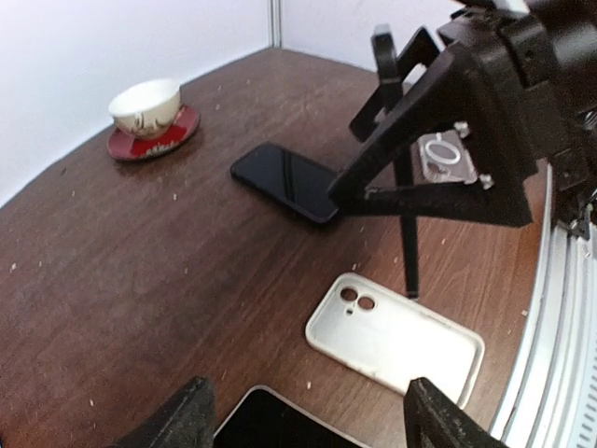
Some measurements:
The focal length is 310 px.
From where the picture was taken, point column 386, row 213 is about 0.13 metres away.
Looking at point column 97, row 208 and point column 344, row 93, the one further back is point column 344, row 93.
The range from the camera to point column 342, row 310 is 0.27 metres.
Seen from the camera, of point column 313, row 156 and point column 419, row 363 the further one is point column 313, row 156.
